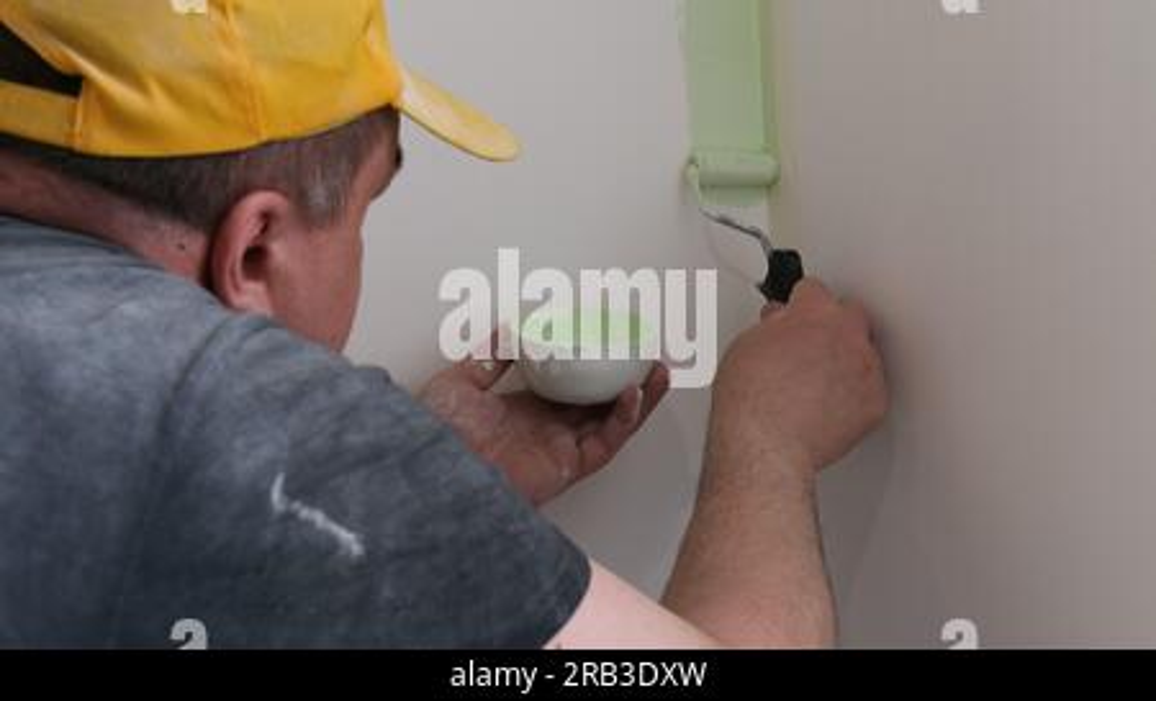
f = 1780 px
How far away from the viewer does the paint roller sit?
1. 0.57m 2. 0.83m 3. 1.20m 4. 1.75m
3.
